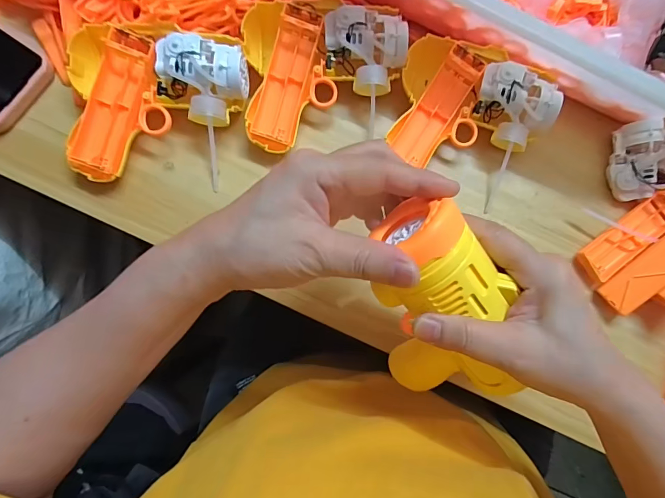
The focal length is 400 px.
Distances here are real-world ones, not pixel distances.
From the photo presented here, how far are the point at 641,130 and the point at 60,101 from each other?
508 mm

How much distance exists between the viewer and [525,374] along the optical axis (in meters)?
0.20

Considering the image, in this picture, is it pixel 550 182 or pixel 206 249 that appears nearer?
pixel 206 249

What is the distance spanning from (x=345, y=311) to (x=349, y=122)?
0.17 m

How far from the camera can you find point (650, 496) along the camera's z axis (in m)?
0.21

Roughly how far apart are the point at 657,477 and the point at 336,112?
350 millimetres

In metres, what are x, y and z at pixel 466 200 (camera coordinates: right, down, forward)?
(0.124, -0.045, 0.356)

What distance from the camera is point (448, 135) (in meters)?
0.34

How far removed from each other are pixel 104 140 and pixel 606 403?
40.3 centimetres

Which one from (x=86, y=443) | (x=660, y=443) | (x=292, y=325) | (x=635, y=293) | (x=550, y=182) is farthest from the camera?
(x=292, y=325)

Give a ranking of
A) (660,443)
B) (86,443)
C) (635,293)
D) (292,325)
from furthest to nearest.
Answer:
(292,325) → (635,293) → (86,443) → (660,443)

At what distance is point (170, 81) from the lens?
0.34m

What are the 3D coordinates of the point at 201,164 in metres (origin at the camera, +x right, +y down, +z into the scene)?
(-0.111, -0.072, 0.361)

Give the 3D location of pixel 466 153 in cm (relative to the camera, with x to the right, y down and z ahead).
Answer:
(12.9, -9.1, 37.2)

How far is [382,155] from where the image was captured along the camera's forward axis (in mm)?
232

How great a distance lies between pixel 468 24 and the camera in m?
0.33

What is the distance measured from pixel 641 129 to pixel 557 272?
0.23 m

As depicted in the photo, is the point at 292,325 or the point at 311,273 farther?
the point at 292,325

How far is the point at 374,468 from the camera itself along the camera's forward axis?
0.22 m

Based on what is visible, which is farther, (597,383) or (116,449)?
(116,449)

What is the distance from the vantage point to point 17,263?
449 mm

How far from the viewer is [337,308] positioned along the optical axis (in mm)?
349

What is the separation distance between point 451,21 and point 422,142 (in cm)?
10.1
